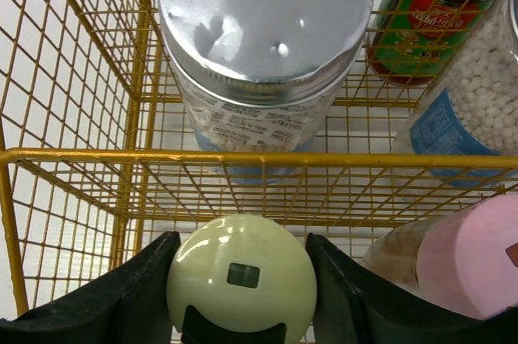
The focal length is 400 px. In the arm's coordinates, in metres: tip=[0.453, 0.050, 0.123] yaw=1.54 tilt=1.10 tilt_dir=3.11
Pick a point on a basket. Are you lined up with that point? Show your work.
Basket: at (64, 157)
Spot straight below the gripper: (242, 241)
Gap right in the picture ≈ -0.054 m
Gap up in the picture ≈ 0.022 m
Picture right, in the arm's axes = (cos(yaw), sin(yaw)) = (cos(1.54), sin(1.54)) = (0.031, 1.000)
Picture up, in the arm's axes = (-sin(yaw), cos(yaw)) = (-1.000, 0.031)
Move = gap right × picture right + gap up × picture up = -0.054 × (0.031, 1.000) + 0.022 × (-1.000, 0.031) = (-0.024, -0.053) m
New position = tip + move = (0.453, 0.050) + (-0.024, -0.053) = (0.429, -0.003) m
Length of the move = √((-0.024)² + (-0.053)²) = 0.058 m
Lined up (within 0.02 m)? 0.058 ≥ 0.02, so no
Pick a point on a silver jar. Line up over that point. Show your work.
Silver jar: at (266, 8)
Spot straight below the gripper: (242, 241)
Gap right in the picture ≈ 0.008 m
Gap up in the picture ≈ 0.051 m
Picture right, in the arm's axes = (cos(yaw), sin(yaw)) = (cos(1.54), sin(1.54)) = (0.031, 1.000)
Picture up, in the arm's axes = (-sin(yaw), cos(yaw)) = (-1.000, 0.031)
Move = gap right × picture right + gap up × picture up = 0.008 × (0.031, 1.000) + 0.051 × (-1.000, 0.031) = (-0.051, 0.010) m
New position = tip + move = (0.453, 0.050) + (-0.051, 0.010) = (0.402, 0.060) m
Length of the move = √((-0.051)² + 0.010²) = 0.052 m
Lined up to begin with (within 0.02 m)? 0.052 ≥ 0.02, so no
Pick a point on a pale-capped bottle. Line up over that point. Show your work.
Pale-capped bottle: at (242, 293)
Spot straight below the gripper: (242, 241)
Gap right in the picture ≈ 0.002 m
Gap up in the picture ≈ -0.018 m
Picture right, in the arm's axes = (cos(yaw), sin(yaw)) = (cos(1.54), sin(1.54)) = (0.031, 1.000)
Picture up, in the arm's axes = (-sin(yaw), cos(yaw)) = (-1.000, 0.031)
Move = gap right × picture right + gap up × picture up = 0.002 × (0.031, 1.000) + (-0.018) × (-1.000, 0.031) = (0.018, 0.001) m
New position = tip + move = (0.453, 0.050) + (0.018, 0.001) = (0.471, 0.051) m
Length of the move = √(0.018² + 0.001²) = 0.018 m
Lined up to begin with (within 0.02 m)? 0.018 < 0.02, so yes
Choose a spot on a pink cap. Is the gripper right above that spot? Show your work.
Pink cap: at (503, 256)
Spot straight below the gripper: (242, 241)
Gap right in the picture ≈ 0.082 m
Gap up in the picture ≈ -0.008 m
Picture right, in the arm's axes = (cos(yaw), sin(yaw)) = (cos(1.54), sin(1.54)) = (0.031, 1.000)
Picture up, in the arm's axes = (-sin(yaw), cos(yaw)) = (-1.000, 0.031)
Move = gap right × picture right + gap up × picture up = 0.082 × (0.031, 1.000) + (-0.008) × (-1.000, 0.031) = (0.011, 0.082) m
New position = tip + move = (0.453, 0.050) + (0.011, 0.082) = (0.464, 0.132) m
Length of the move = √(0.011² + 0.082²) = 0.083 m
Lined up (within 0.02 m)? 0.083 ≥ 0.02, so no
